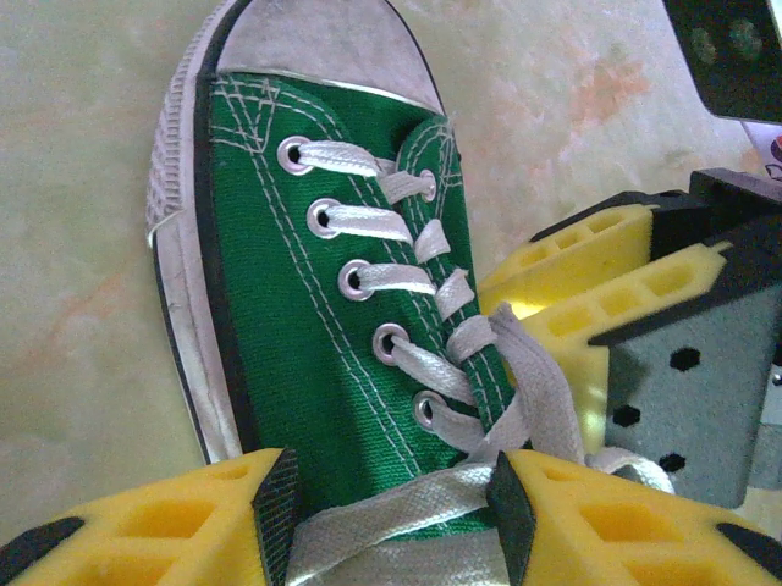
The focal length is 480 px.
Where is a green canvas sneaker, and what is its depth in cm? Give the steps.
Location: (332, 338)
Endpoints: (180, 371), (468, 245)
Size in pixels = √((468 - 180)² + (371 - 245)²) = 314 px
Actual size ≈ 7.4 cm
Depth = focal length × actual size / size in pixels = 480 × 7.4 / 314 = 11.3 cm
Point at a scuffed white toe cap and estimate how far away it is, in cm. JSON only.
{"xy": [330, 42], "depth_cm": 12.5}
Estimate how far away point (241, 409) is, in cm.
9.6
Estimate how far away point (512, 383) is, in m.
0.101
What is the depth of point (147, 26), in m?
0.143
